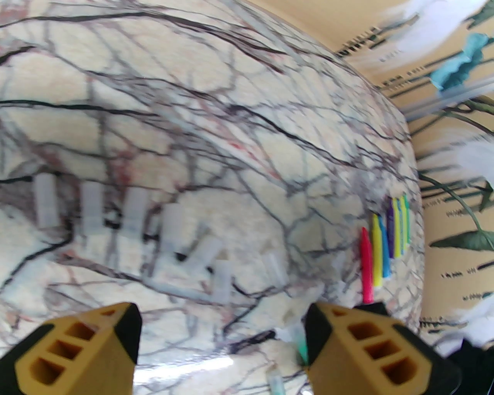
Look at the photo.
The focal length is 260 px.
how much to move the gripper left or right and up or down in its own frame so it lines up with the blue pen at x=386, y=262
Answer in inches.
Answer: 11.4 right, 7.5 down
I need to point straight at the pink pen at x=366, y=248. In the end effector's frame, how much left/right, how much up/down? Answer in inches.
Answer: 8.6 right, 5.5 down
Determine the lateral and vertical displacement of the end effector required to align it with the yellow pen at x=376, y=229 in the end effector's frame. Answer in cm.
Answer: 25.6 right, 13.4 down
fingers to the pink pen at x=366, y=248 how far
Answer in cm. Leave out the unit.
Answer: 31.5
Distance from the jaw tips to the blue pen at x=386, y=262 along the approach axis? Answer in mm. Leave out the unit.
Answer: 187
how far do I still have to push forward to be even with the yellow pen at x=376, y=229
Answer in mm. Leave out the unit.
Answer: 212
